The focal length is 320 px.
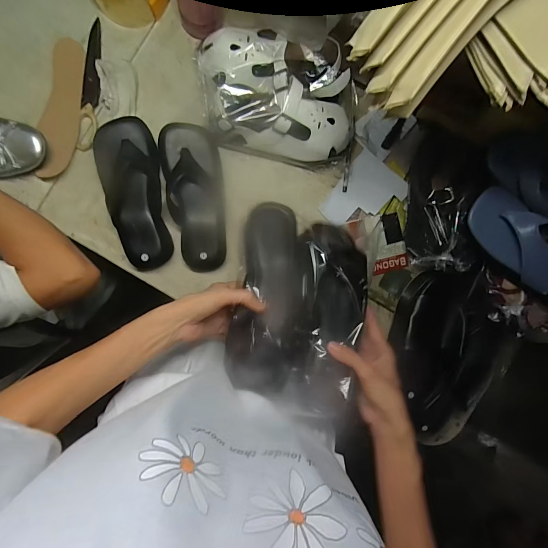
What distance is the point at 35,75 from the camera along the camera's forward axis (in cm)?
56.1

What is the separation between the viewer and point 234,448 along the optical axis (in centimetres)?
24.2

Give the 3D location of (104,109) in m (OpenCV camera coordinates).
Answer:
(-0.286, -0.278, 0.545)

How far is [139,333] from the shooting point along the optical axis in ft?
1.146

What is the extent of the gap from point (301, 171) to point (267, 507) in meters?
0.515

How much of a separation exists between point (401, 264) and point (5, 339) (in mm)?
838

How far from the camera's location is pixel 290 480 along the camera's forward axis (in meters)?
0.221

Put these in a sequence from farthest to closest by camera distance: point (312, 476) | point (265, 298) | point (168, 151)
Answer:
point (168, 151) > point (265, 298) > point (312, 476)

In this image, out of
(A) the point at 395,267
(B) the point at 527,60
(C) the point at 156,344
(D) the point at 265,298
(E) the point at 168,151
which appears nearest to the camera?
(B) the point at 527,60

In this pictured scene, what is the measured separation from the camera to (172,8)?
0.557 metres

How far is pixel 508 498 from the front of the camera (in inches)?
65.75

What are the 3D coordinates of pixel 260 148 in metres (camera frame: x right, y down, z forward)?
(-0.023, -0.210, 0.541)

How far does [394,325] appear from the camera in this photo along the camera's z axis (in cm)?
60.2

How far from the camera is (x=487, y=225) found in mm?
504

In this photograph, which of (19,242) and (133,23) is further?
(133,23)

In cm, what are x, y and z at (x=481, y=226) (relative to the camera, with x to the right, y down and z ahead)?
(32.7, -7.5, 50.8)

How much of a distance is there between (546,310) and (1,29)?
1.040 metres

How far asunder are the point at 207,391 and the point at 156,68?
1.788 ft

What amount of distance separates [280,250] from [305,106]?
244 millimetres

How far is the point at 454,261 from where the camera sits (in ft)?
1.787

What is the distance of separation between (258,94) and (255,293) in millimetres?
316

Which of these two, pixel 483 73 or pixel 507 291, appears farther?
pixel 507 291

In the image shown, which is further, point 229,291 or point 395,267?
point 395,267
